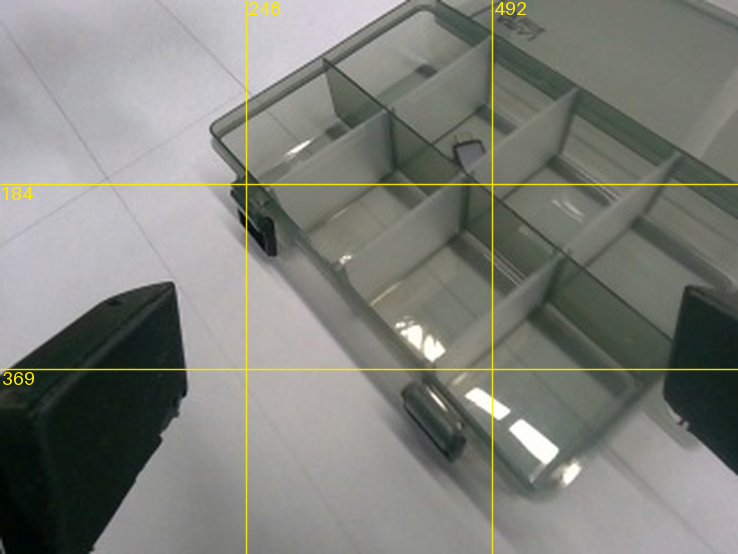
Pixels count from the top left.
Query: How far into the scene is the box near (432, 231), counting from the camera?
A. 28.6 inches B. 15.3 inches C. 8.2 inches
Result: C
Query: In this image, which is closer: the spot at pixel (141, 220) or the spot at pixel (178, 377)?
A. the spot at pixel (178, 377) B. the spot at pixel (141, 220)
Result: A
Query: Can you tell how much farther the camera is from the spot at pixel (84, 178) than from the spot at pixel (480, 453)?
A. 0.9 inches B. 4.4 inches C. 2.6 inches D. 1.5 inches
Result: B
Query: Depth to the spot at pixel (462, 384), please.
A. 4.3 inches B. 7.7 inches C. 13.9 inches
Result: B
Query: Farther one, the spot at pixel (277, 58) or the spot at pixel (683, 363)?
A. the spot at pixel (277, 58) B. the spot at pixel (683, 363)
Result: A
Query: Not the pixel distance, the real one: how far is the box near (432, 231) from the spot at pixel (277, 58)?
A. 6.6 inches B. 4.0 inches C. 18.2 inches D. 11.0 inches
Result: A
